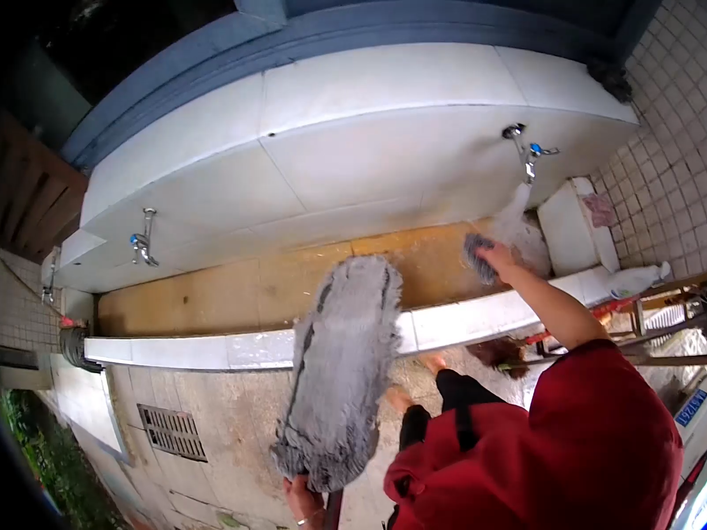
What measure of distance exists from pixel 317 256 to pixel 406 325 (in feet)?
1.403

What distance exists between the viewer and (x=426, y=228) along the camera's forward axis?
863mm

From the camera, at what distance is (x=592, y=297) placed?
0.485m

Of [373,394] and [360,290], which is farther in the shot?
[360,290]

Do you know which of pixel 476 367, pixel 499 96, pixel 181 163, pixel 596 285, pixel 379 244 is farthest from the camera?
pixel 476 367

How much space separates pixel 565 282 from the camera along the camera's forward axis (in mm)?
544

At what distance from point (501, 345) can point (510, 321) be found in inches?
28.14

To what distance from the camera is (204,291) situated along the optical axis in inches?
35.46

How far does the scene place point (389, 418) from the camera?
117.8cm

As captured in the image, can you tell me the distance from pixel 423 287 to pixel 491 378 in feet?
2.426

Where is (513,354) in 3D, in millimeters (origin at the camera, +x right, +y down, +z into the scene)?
(739, 434, 1070)

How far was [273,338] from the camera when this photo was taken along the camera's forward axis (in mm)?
578

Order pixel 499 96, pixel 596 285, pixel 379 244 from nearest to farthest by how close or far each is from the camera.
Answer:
1. pixel 499 96
2. pixel 596 285
3. pixel 379 244

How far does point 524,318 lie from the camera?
20.47 inches

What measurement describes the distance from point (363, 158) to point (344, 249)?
436 millimetres

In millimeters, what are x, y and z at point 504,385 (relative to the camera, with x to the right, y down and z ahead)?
(756, 635, 1144)

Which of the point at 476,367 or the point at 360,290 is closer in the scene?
the point at 360,290

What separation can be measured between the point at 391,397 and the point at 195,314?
95.1 centimetres

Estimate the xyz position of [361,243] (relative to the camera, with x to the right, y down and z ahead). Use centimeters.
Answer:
(2.7, -6.9, 89.2)

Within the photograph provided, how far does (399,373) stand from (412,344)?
781 mm

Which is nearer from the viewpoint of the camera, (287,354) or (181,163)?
(181,163)

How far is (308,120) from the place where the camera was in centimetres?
37.0

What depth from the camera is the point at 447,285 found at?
84.4cm
